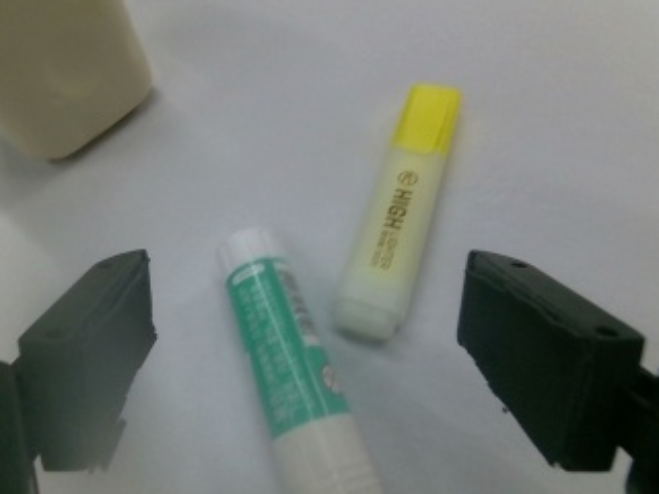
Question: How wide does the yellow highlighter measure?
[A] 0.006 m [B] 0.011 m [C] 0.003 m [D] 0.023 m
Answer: D

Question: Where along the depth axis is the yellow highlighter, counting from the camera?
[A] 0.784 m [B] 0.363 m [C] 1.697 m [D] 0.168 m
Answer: D

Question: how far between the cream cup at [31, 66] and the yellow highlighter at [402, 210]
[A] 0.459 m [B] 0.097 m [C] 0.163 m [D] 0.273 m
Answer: C

